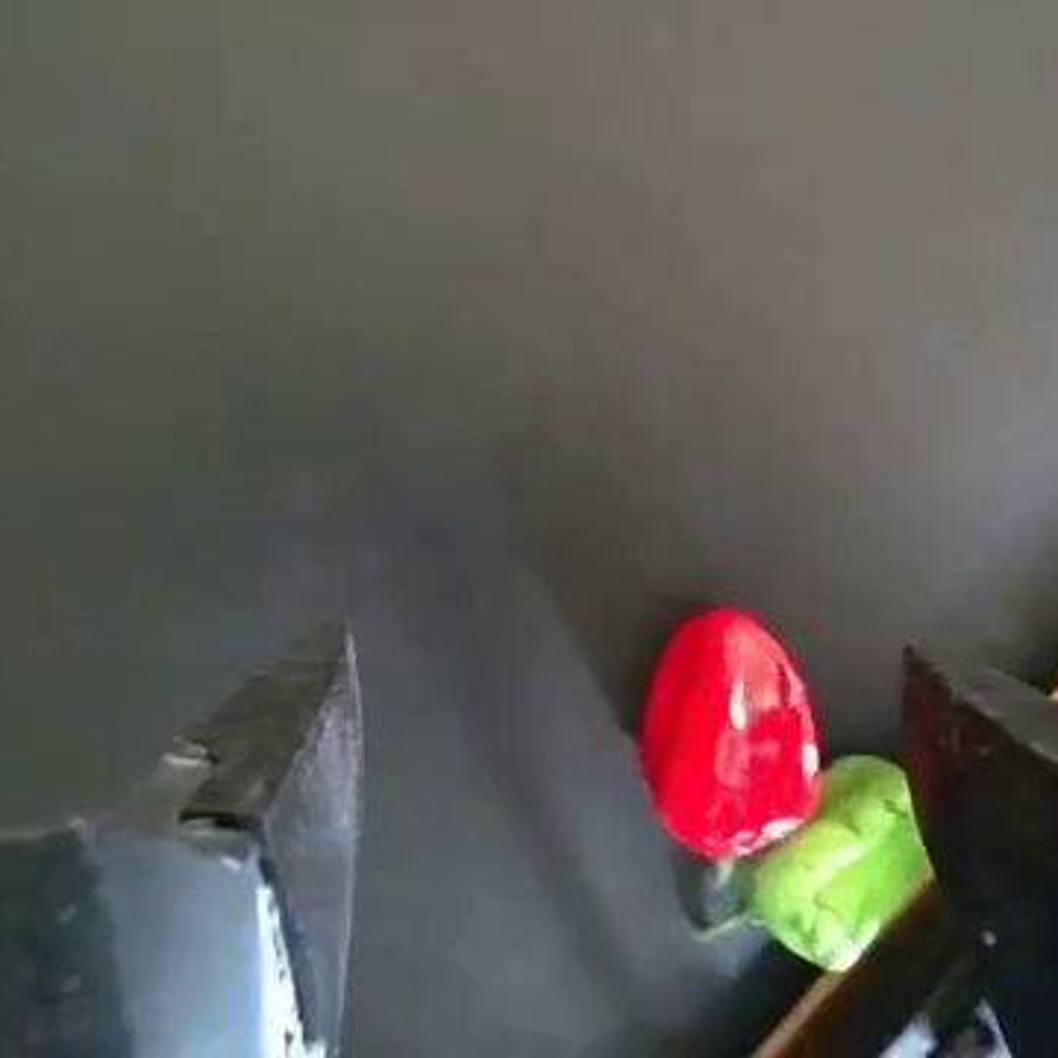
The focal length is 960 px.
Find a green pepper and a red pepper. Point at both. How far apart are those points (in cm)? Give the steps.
Green pepper: pixel (836, 880), depth ≈ 16.2 cm
Red pepper: pixel (730, 736), depth ≈ 15.3 cm
Gap in the image plane ≈ 3.3 cm
Depth gap = 16.2 − 15.3 = 0.9 cm
Distance = √(gap in the image plane² + depth gap²) = √(3.3² + 0.9²) = 3.4 cm
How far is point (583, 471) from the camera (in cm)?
16.4
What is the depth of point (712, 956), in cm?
18.6
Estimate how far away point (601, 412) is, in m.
0.16
